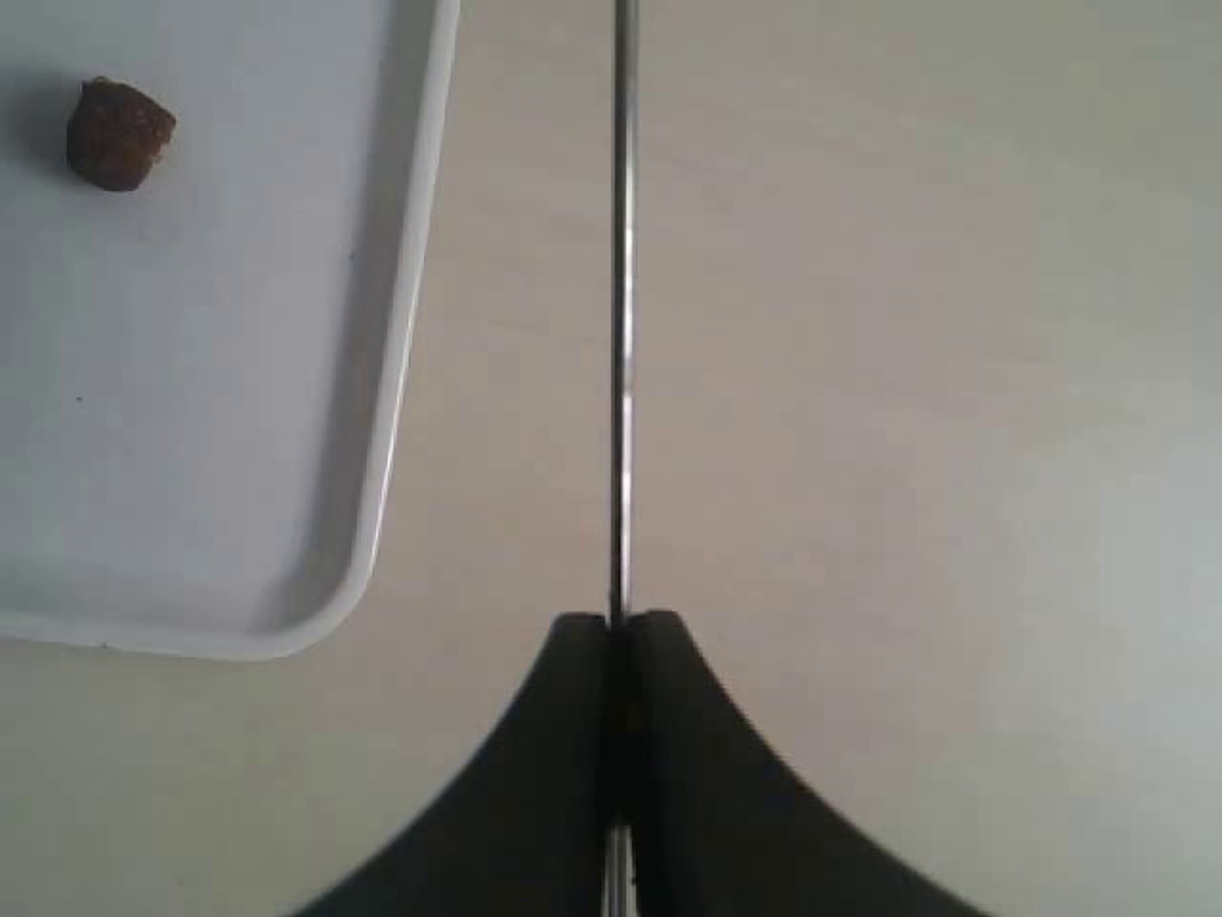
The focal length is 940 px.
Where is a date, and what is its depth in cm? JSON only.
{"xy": [121, 134], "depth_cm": 23.2}
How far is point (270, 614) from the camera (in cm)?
25.0
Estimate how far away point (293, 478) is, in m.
0.253
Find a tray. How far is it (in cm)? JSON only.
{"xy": [382, 440], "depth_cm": 25.3}
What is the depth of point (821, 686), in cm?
27.8
